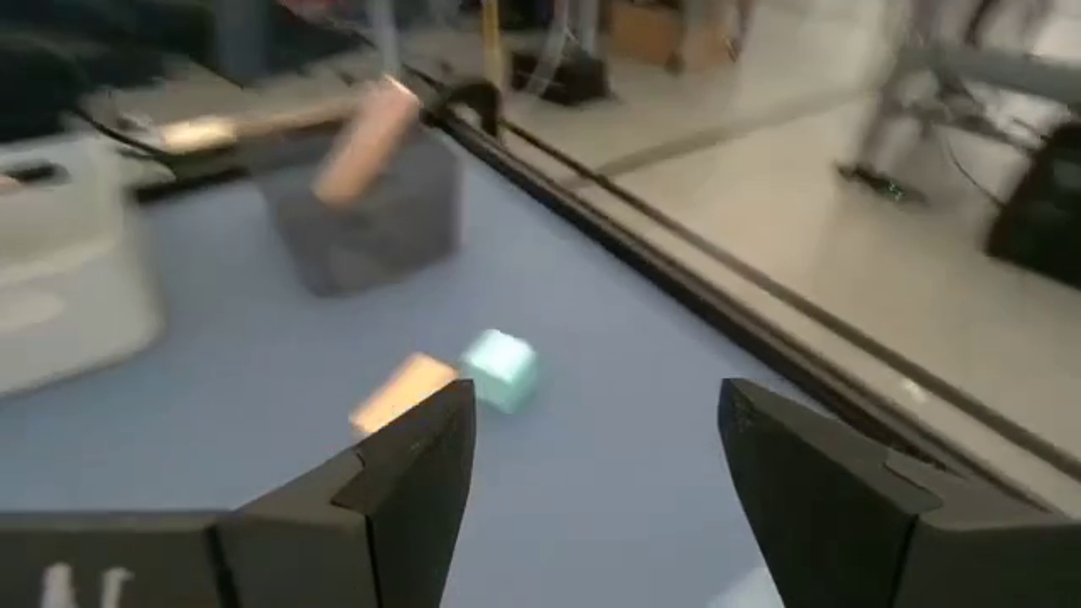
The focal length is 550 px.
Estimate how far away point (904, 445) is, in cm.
30.0
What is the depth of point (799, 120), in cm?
286.6
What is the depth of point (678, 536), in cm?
26.7
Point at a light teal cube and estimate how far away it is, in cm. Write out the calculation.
Location: (500, 357)
Edge pixels: (466, 352), (534, 386)
Size in the image = sqrt((534 - 466)^2 + (386 - 352)^2) = 76 px
Actual size: about 4.8 cm
Distance = focal length * actual size / size in the image = 550 * 4.8 / 76 = 34.7 cm
